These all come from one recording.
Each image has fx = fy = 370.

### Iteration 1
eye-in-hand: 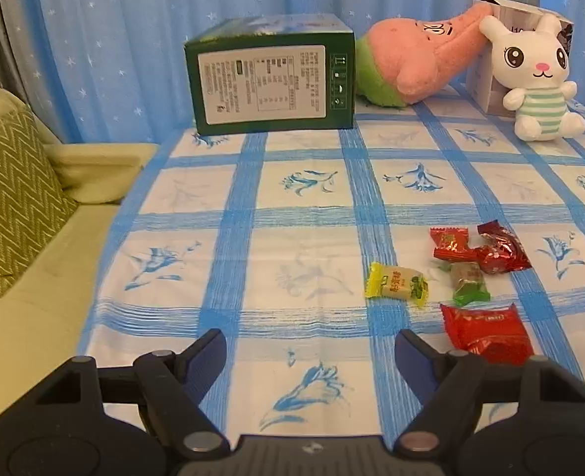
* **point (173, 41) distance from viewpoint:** 0.82m
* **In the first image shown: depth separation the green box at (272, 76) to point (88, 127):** 0.63m

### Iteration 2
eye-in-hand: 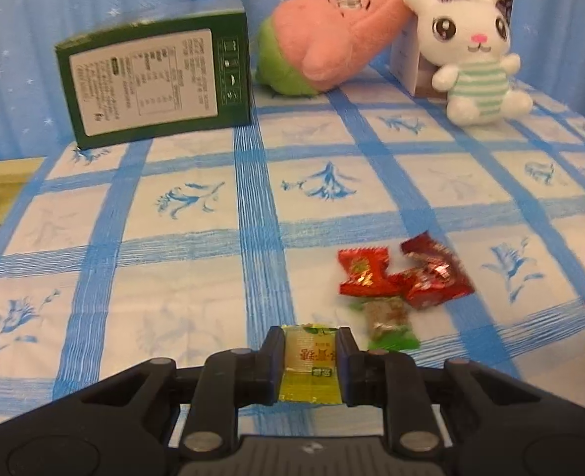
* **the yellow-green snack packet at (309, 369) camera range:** 0.13m
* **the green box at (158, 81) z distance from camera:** 0.34m
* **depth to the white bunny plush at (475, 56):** 0.36m
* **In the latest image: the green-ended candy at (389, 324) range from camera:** 0.20m
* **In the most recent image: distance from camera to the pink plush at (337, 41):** 0.39m

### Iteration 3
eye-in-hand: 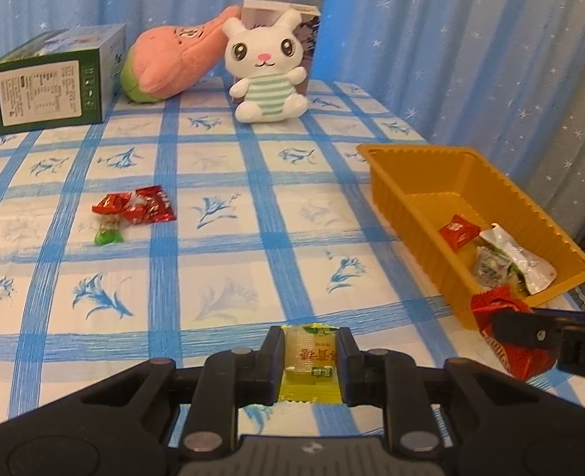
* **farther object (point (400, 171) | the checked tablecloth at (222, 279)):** Point (400, 171)
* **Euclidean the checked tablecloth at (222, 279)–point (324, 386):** 0.23m
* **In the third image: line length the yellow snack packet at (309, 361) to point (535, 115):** 1.14m
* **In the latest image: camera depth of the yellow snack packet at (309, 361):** 0.13m
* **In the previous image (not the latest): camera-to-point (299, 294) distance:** 0.23m
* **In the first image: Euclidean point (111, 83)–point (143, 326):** 0.98m
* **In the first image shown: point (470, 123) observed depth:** 0.48m
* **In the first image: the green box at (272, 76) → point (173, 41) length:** 0.57m
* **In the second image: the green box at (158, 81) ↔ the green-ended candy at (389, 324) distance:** 0.32m
